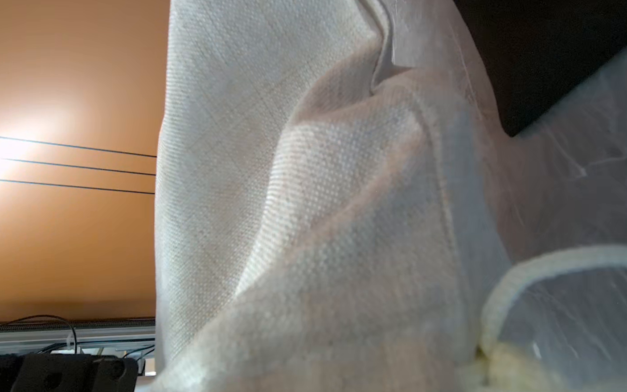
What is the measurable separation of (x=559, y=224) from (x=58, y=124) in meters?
0.70

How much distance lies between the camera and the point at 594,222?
112 mm

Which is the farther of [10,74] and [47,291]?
[47,291]

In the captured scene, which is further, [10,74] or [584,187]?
[10,74]

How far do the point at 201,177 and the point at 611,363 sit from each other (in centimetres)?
16.7

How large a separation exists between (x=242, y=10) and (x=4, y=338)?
91.5 cm

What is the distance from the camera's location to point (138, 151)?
0.58 m

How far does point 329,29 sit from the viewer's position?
0.316 feet

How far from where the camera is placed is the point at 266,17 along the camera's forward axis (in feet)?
0.33

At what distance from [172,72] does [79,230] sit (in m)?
0.68

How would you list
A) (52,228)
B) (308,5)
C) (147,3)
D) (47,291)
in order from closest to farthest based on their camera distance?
1. (308,5)
2. (147,3)
3. (52,228)
4. (47,291)

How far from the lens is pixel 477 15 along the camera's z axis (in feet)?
0.53

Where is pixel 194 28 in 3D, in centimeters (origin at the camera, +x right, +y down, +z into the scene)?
(-4.1, -5.4, 10.4)

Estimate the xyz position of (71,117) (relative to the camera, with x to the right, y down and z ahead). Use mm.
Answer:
(-405, -127, 543)

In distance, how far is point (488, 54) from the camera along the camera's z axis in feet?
0.52

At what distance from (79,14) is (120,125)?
0.17m

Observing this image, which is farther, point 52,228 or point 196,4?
point 52,228

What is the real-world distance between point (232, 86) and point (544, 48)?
13.9 cm

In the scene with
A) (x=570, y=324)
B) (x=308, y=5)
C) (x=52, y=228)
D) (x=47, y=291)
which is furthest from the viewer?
(x=47, y=291)

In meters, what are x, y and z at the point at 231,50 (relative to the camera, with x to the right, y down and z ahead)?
(-0.029, -0.048, 0.105)

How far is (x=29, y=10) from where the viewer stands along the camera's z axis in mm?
458

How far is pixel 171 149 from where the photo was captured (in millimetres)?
118

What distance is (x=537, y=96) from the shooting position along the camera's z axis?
130mm
